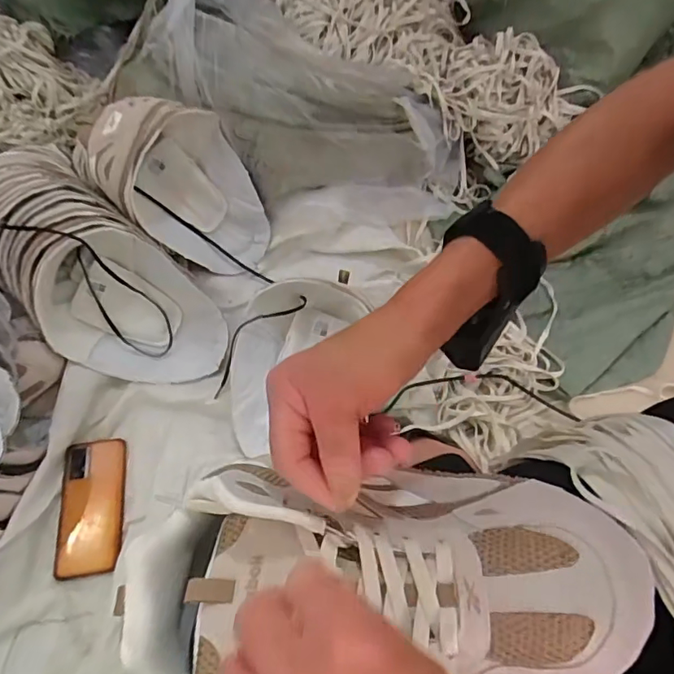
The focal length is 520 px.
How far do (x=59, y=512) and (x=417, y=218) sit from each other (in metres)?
0.678

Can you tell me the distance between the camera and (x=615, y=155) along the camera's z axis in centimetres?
27.1

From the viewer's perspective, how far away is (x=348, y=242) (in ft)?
2.692

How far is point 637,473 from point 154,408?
592 mm

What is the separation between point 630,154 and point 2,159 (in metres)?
0.780

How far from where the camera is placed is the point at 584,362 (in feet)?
2.391

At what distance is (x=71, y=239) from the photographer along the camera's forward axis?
2.099 ft

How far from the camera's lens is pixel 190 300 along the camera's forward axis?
0.715 m

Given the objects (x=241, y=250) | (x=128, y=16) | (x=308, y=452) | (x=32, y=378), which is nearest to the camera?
(x=308, y=452)

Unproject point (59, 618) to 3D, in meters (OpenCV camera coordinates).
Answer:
(-0.318, 0.323, 0.591)

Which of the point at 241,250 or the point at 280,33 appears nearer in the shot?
the point at 280,33

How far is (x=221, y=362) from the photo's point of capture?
717 mm

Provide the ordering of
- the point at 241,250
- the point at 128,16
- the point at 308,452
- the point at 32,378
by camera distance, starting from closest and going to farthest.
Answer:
1. the point at 308,452
2. the point at 32,378
3. the point at 241,250
4. the point at 128,16

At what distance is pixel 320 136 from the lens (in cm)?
77.0

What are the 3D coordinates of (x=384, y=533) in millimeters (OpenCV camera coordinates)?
(25, 105, 275)

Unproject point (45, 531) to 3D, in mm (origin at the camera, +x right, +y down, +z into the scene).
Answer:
(-358, 239, 634)

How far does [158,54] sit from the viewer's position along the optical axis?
30.49 inches

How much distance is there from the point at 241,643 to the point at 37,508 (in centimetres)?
57.6

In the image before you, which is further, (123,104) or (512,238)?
(123,104)

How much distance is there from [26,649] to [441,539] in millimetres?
554

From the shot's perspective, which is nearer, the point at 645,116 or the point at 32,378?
the point at 645,116

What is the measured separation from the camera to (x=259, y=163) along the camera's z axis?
778 millimetres

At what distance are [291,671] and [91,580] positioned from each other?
57.7cm
